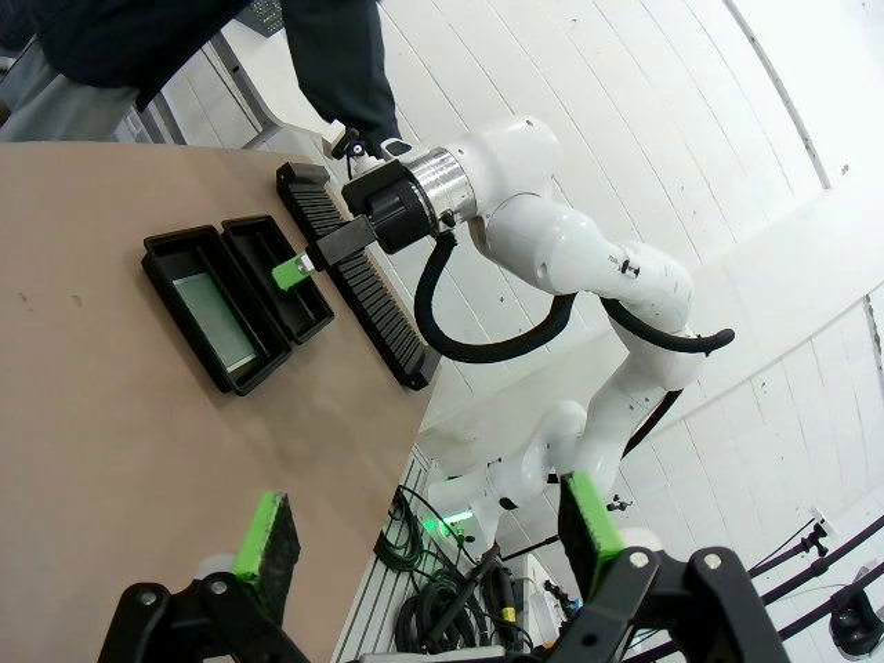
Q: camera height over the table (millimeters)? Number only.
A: 339
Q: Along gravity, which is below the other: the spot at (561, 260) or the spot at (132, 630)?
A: spot at (132, 630)
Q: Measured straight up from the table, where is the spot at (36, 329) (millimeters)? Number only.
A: 0
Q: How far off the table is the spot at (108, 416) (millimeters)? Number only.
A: 0
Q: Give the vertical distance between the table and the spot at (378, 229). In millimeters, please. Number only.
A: 216
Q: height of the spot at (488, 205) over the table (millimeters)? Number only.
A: 314
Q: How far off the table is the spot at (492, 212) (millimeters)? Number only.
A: 314
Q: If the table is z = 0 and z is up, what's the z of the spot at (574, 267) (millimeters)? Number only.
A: 358
